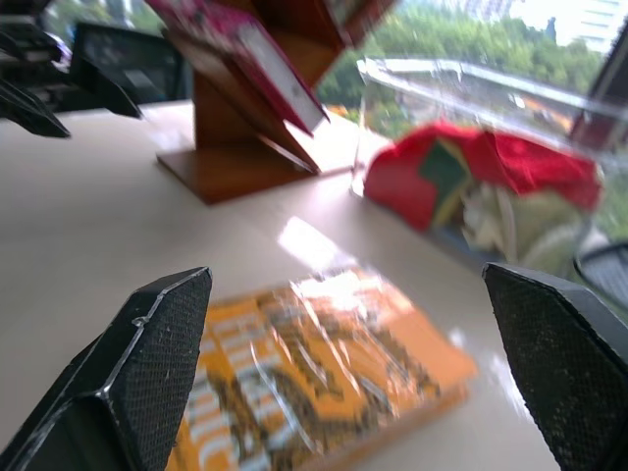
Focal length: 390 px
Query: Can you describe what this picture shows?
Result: A blurry view past two dark gripper fingers shows an orange item on a white surface, with a brown stand, a clear container holding red fabric-like material, and green trees outside behind them.
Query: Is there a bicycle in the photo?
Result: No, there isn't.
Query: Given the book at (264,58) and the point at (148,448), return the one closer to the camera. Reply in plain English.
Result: The point at (148,448) is closer to the camera.
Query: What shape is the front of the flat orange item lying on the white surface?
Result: Rectangular.
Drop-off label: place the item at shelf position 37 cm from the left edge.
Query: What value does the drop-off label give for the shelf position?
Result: The label gives 37 cm from the left edge.
